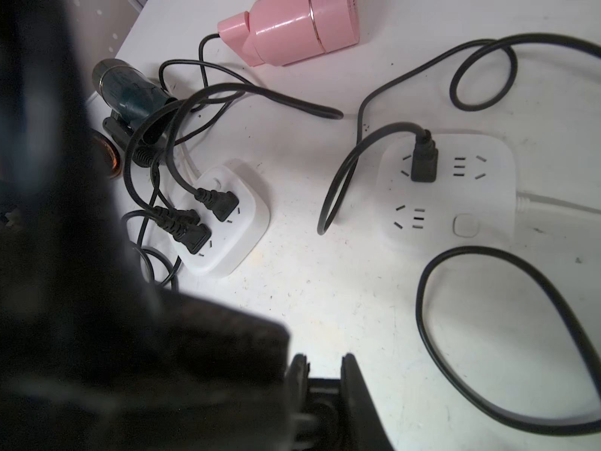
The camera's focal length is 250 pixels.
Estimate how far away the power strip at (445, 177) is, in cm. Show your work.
True span ≈ 8.9 cm
Edges: (445, 133), (445, 249)
Span in the image = 249 - 133 = 116 px
Distance = focal length · true span / span in the image = 250 · 8.9 / 116 = 19.2 cm
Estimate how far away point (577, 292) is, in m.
0.173
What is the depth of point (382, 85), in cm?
27.2
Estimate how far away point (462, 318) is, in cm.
19.1
